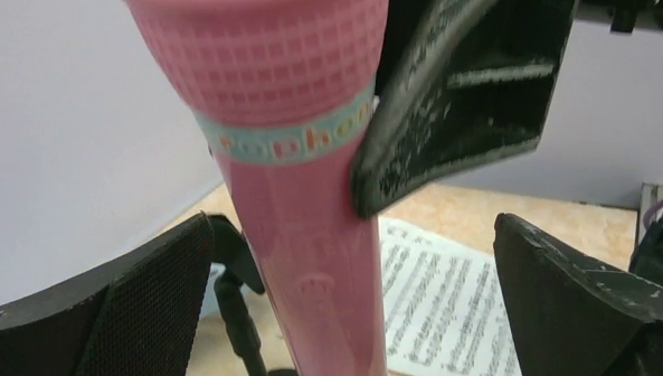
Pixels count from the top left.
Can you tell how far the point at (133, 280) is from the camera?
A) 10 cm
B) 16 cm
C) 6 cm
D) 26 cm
A
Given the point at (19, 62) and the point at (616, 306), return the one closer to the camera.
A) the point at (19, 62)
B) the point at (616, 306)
B
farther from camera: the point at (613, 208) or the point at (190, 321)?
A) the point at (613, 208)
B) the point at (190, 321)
A
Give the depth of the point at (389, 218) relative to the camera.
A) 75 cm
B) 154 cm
A
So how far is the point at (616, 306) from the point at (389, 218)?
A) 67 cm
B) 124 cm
A
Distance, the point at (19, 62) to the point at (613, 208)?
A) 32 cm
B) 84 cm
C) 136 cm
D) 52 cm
B
